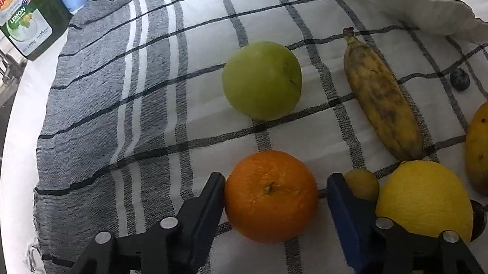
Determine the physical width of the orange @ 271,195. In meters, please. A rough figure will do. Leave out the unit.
0.04
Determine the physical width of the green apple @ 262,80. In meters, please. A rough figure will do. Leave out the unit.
0.05
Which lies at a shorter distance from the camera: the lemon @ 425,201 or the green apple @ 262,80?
lemon
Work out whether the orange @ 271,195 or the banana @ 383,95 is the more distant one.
banana
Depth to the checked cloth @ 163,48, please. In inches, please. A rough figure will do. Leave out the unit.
8
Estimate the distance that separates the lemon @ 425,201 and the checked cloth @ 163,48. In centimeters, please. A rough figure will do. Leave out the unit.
23
